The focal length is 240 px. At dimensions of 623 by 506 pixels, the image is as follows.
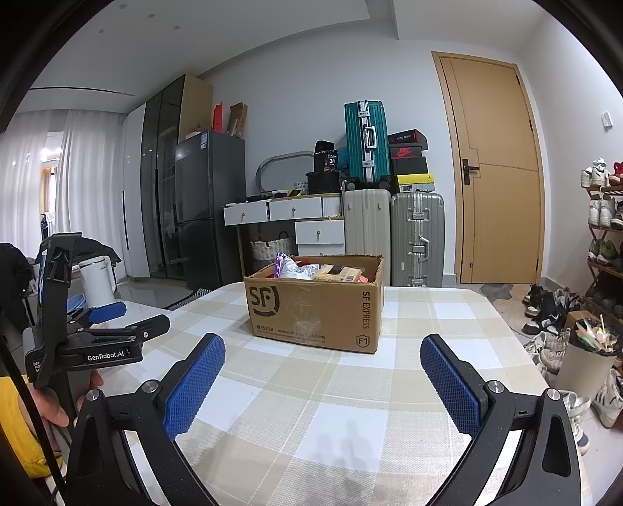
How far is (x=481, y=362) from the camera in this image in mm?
273

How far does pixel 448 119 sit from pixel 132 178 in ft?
12.612

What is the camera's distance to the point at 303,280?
0.341m

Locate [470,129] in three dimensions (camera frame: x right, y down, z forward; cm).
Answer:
(135.5, -129.1, 158.9)

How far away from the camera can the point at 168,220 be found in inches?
90.07

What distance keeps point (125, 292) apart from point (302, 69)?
333.9 centimetres

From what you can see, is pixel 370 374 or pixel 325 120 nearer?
pixel 370 374

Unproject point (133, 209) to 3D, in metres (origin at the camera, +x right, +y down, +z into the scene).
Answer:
(-2.619, -0.846, 2.465)

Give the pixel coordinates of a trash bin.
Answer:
(587, 358)

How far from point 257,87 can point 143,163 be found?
1749 mm

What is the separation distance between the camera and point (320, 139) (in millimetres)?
2019

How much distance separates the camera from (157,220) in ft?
7.750

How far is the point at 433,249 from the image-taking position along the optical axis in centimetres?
151.2

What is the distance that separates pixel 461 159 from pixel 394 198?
3.041 ft

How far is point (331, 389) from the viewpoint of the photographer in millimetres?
270

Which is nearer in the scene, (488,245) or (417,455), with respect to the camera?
(417,455)

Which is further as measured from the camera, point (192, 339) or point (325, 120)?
point (325, 120)

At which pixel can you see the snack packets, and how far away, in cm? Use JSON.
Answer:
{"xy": [311, 271], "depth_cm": 38.9}

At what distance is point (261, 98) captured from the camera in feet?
6.757
